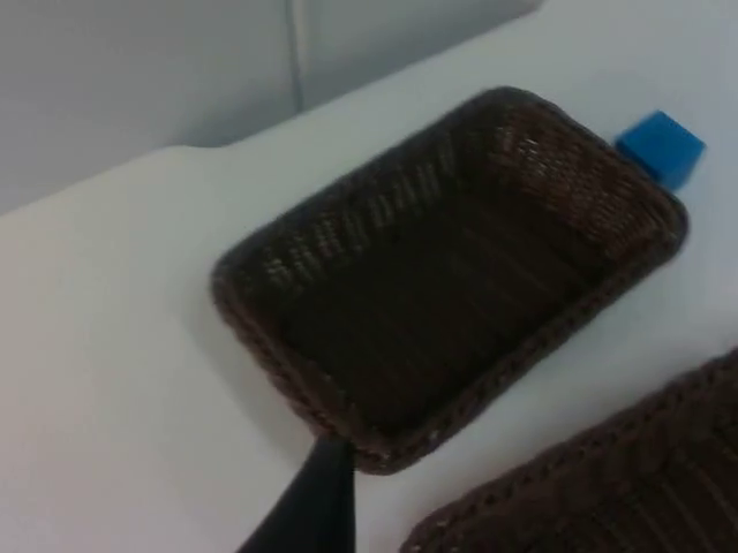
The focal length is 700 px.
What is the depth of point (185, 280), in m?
0.540
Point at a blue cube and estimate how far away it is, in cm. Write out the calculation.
Pixel: (660, 145)
Edges: (635, 125), (692, 172)
Apparent size = √((692 - 635)² + (172 - 125)²) = 74 px
Real size ≈ 5.8 cm
Distance from the camera = focal length × real size / apparent size = 700 × 5.8 / 74 = 54.9 cm
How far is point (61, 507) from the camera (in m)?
0.449
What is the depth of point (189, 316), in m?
0.523
